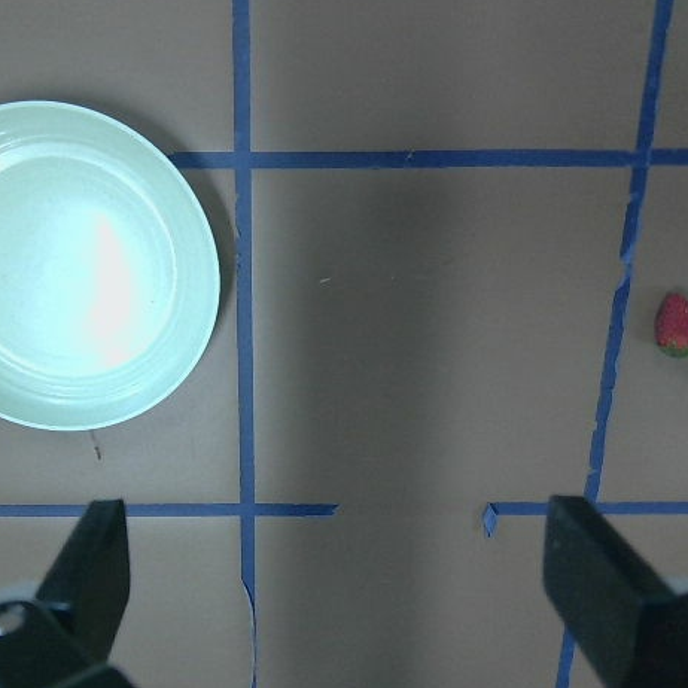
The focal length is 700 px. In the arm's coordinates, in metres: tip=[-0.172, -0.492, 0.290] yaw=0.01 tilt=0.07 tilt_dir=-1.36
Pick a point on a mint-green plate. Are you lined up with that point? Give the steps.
Mint-green plate: at (52, 250)
Going straight down, the gripper lands at: (306, 281)
Offset right in the image ≈ -0.156 m
Offset up in the image ≈ 0.023 m
Image right, in the arm's axes = (cos(yaw), sin(yaw)) = (cos(0.01), sin(0.01)) = (1.000, 0.010)
Image up, in the arm's axes = (-sin(yaw), cos(yaw)) = (-0.010, 1.000)
Move = offset right × image right + offset up × image up = -0.156 × (1.000, 0.010) + 0.023 × (-0.010, 1.000) = (-0.156, 0.021) m
Goal = tip + move = (-0.172, -0.492) + (-0.156, 0.021) = (-0.328, -0.471) m
Length of the move = √((-0.156)² + 0.021²) = 0.157 m
Lined up (within 0.02 m)? 0.157 ≥ 0.02, so no
